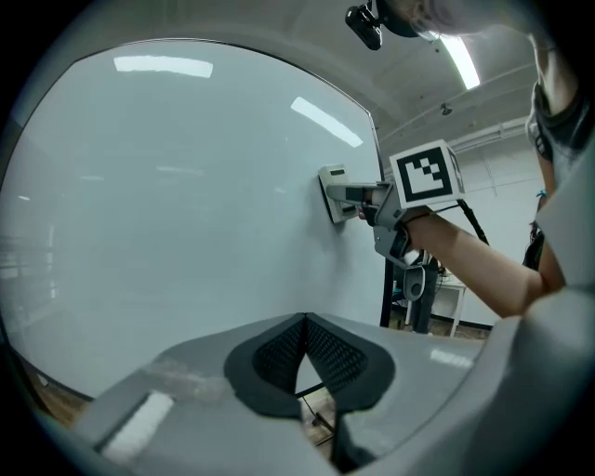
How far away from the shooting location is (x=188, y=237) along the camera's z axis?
0.161 metres

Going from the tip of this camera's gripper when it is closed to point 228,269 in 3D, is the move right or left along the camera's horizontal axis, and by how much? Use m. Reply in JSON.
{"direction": "left", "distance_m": 0.112}

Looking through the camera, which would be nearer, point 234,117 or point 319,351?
point 319,351

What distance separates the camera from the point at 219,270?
0.181 meters

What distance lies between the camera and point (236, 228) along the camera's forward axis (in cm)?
19.9

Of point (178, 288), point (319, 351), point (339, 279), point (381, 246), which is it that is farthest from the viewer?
point (339, 279)

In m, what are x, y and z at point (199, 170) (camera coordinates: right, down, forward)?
(-0.150, -0.103, 0.170)

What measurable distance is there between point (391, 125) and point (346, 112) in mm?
2280

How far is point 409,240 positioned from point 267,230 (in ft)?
0.703

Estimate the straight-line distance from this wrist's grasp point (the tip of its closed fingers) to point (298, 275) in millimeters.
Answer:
141

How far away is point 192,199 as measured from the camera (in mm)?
166

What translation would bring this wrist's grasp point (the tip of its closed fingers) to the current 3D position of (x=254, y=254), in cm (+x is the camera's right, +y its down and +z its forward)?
(-7.9, -3.1, 10.1)

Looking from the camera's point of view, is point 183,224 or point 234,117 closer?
point 183,224

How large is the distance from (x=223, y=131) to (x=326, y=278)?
34.0 cm

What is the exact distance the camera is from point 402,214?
149 millimetres

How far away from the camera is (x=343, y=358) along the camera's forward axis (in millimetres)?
61

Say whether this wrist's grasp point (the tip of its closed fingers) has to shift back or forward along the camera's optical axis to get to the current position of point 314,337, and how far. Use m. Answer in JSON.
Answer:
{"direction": "back", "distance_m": 0.023}

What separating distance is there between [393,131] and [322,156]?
2.594 metres

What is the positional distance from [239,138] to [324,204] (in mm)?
209

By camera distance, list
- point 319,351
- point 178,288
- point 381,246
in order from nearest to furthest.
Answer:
point 319,351, point 178,288, point 381,246

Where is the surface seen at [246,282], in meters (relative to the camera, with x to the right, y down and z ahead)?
(-0.081, 0.064, 0.201)

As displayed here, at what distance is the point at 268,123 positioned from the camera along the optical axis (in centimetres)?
23.2

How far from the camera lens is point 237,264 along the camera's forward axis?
0.196 meters

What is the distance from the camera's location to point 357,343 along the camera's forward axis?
5.9 cm

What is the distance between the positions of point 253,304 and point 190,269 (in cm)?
10.6

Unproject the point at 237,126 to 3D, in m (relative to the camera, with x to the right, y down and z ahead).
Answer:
(-0.113, -0.203, 0.199)

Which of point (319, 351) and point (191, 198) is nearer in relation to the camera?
point (319, 351)
